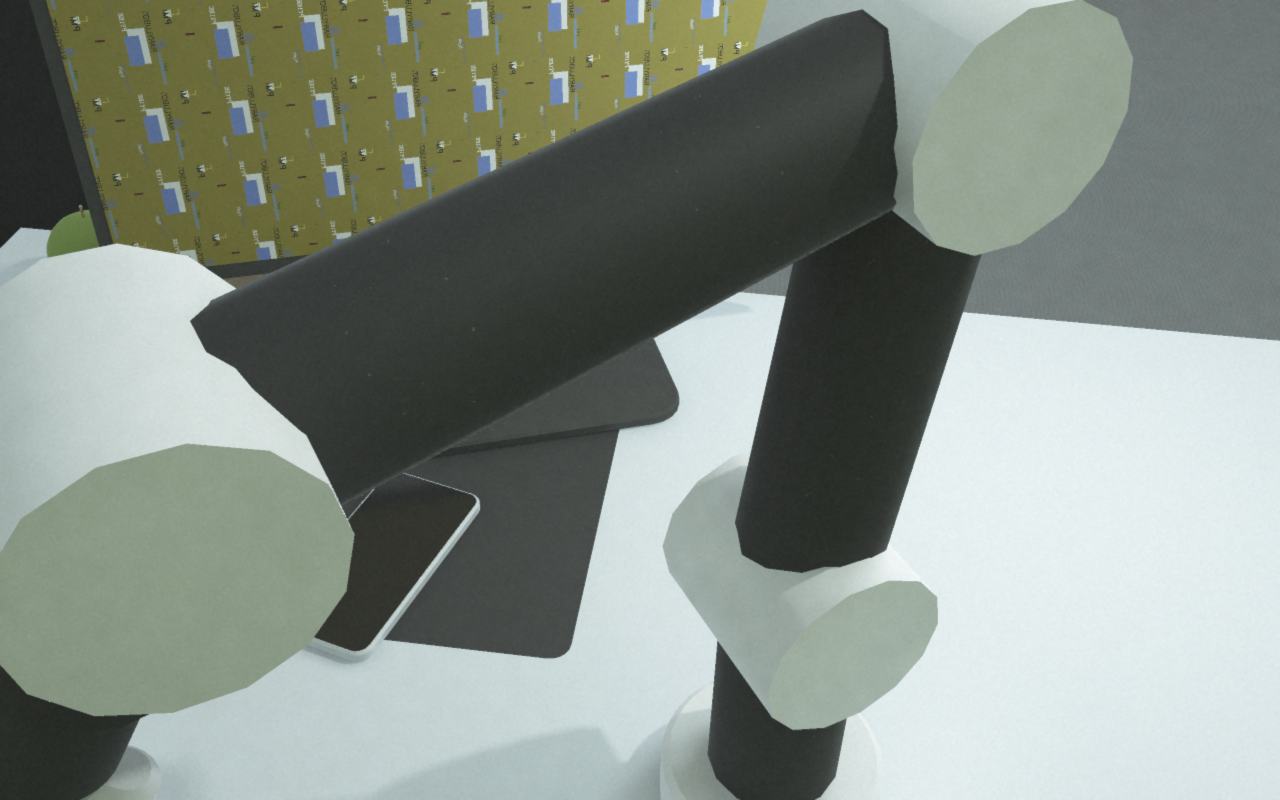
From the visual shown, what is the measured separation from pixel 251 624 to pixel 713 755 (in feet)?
1.218

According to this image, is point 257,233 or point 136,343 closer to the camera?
point 136,343

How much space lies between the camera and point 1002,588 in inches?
32.08

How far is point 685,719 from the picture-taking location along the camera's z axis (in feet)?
2.255

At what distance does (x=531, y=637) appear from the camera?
77.5cm

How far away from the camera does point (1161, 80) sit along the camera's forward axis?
10.316 feet

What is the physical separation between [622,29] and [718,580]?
414 millimetres

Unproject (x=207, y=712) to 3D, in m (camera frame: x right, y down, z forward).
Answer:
(-0.247, 0.178, 0.727)

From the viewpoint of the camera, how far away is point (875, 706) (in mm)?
740

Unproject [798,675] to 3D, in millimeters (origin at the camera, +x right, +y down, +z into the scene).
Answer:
(68, 118, 545)

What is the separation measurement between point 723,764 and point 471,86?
0.452m

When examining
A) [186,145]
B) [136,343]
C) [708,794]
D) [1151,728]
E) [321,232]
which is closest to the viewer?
[136,343]

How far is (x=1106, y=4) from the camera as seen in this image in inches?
138.97

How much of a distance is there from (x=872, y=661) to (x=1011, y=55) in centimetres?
28.2

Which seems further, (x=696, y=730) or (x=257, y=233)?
(x=257, y=233)

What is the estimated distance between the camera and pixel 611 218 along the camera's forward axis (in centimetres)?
36.8

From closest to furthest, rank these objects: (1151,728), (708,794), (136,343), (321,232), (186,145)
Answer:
(136,343), (708,794), (1151,728), (186,145), (321,232)

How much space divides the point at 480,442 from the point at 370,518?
10.2cm

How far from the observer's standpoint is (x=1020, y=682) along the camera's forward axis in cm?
75.6

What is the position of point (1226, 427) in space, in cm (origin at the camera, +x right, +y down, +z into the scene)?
(43.5, 2.0, 94.7)

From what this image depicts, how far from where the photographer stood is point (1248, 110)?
302.1 cm

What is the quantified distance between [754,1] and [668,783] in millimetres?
497
